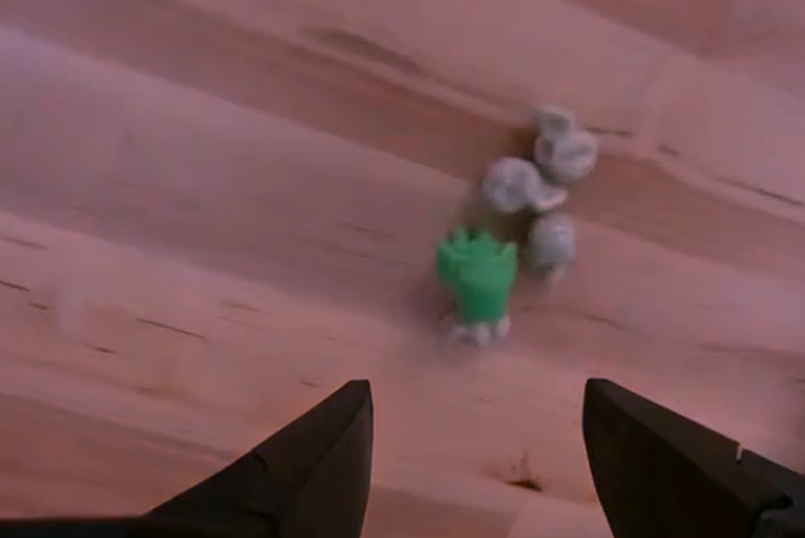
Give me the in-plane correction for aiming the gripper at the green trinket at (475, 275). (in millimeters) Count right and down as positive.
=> (-2, -20)
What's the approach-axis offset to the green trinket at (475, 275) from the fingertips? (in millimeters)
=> 19
